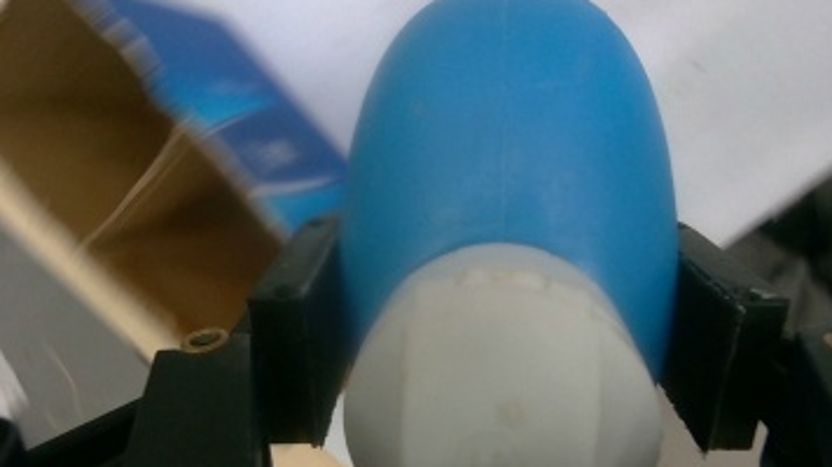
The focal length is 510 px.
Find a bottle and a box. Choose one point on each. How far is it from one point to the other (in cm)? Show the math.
Bottle: pixel (510, 229), depth: about 7.3 cm
Box: pixel (139, 152), depth: about 33.9 cm
Difference in the image plane: about 21.9 cm
Depth difference = 33.9 - 7.3 = 26.6 cm
Straight-line distance = sqrt(difference in the image plane^2 + depth difference^2) = sqrt(21.9^2 + 26.6^2) = 34.5 cm
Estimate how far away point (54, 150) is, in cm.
28.8
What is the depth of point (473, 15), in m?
0.09
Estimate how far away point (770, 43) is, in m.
0.35
